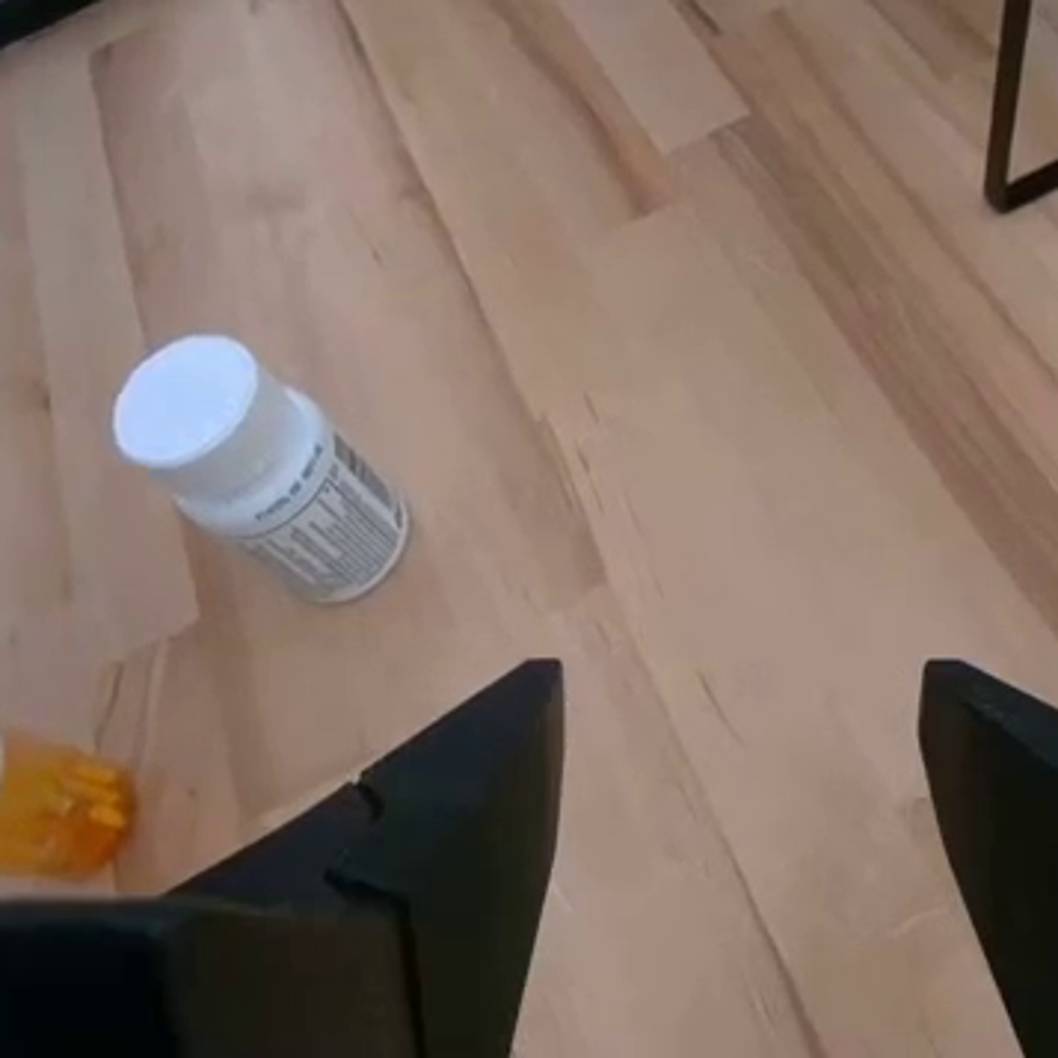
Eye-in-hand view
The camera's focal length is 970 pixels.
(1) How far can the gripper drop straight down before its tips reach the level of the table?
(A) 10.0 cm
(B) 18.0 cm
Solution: B
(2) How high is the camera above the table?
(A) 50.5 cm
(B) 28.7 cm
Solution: B
